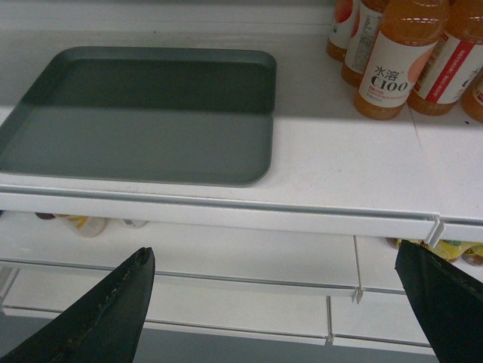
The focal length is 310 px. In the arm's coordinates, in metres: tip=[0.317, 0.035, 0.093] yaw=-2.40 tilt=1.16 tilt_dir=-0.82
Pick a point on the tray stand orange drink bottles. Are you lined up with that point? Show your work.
Tray stand orange drink bottles: pixel (394, 57)
Spot straight below the gripper: (264, 346)
Error right in the picture ≈ 0.141 m
Error up in the picture ≈ 0.266 m
Picture right, in the arm's axes = (cos(yaw), sin(yaw)) = (cos(-2.40), sin(-2.40)) = (-0.737, -0.675)
Picture up, in the arm's axes = (-sin(yaw), cos(yaw)) = (0.675, -0.737)
Move = error right · picture right + error up · picture up = 0.141 · (-0.737, -0.675) + 0.266 · (0.675, -0.737) = (0.076, -0.291) m
Goal = tip + move = (0.317, 0.035) + (0.076, -0.291) = (0.393, -0.256) m
Distance to move = √(0.076² + (-0.291)²) = 0.301 m
Lined up (within 0.02 m)? 0.301 ≥ 0.02, so no
